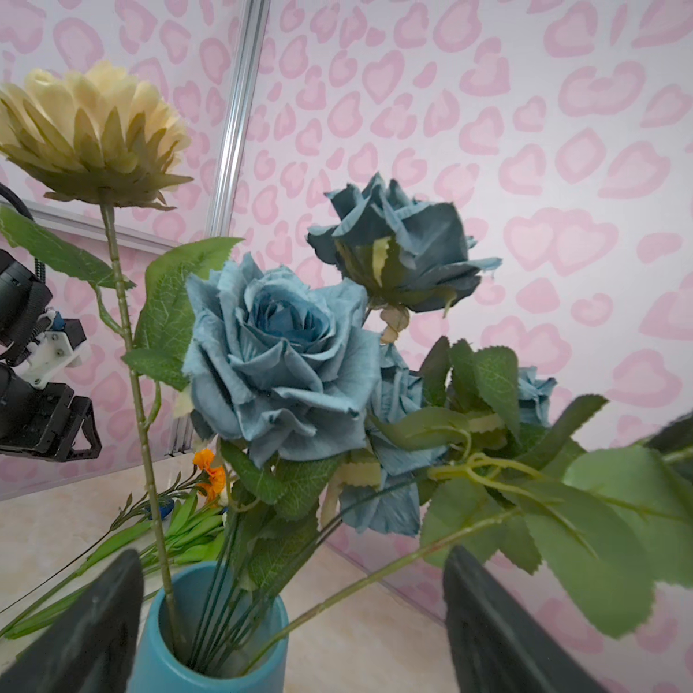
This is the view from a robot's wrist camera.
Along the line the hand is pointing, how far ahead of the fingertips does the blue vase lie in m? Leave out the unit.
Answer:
0.061
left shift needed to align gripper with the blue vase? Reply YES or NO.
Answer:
YES
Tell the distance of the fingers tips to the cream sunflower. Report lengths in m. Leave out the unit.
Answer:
0.193
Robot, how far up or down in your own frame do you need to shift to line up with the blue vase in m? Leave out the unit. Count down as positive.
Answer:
+0.138
